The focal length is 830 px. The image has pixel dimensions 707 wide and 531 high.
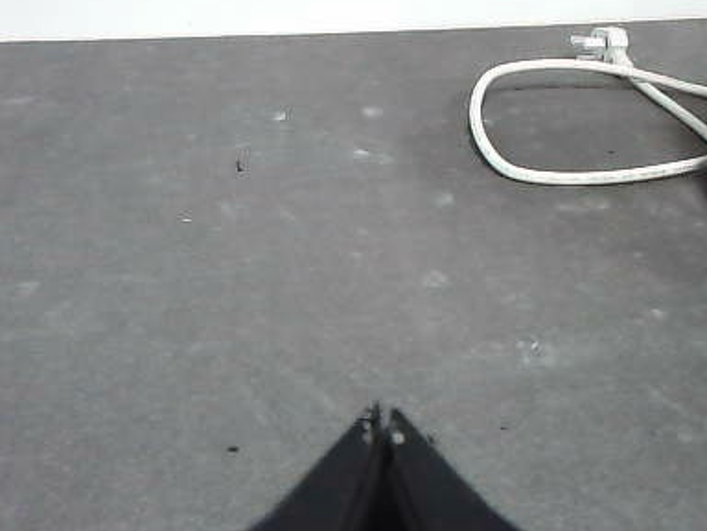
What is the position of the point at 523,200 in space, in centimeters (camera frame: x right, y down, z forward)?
(9.7, -3.7, 47.3)

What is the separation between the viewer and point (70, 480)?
29.5cm

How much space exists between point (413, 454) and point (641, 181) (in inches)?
16.55

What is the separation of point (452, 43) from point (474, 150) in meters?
0.226

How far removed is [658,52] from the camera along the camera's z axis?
702 mm

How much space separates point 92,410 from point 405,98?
367 mm

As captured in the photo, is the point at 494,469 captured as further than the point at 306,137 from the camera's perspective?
No

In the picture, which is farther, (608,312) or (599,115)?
(599,115)

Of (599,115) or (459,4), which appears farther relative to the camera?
(459,4)

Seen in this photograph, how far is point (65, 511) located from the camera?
0.283 metres

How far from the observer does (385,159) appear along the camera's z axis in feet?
1.712

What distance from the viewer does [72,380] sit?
0.341 metres

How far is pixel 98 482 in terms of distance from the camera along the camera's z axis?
294 mm

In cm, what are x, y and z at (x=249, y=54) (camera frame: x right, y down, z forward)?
(-8.7, -17.7, 70.3)

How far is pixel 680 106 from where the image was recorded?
1.955 feet

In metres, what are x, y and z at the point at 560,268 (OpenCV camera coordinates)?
(0.103, 0.001, 0.411)

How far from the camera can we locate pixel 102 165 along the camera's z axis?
20.39 inches

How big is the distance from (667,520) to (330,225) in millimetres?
235

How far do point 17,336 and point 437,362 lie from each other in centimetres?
18.1

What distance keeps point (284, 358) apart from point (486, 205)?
17.3cm

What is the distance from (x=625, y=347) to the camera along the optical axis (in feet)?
1.166

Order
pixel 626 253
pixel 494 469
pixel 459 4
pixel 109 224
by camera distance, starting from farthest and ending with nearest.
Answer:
pixel 459 4
pixel 109 224
pixel 626 253
pixel 494 469

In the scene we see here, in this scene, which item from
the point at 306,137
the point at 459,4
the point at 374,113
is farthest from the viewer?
the point at 459,4
